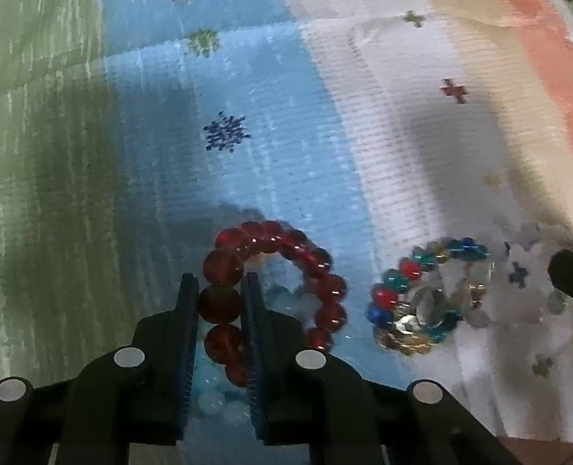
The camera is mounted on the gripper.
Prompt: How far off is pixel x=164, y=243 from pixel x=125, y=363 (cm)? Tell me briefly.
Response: About 9.9 centimetres.

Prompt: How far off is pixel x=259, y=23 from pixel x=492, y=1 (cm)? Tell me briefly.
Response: About 22.0 centimetres.

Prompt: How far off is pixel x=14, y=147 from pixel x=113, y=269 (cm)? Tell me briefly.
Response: About 8.9 centimetres.

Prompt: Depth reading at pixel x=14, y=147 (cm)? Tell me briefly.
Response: 15.9 centimetres.

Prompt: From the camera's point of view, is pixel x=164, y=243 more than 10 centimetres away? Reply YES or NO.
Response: YES

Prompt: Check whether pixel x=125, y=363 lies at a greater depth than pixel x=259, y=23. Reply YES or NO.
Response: NO

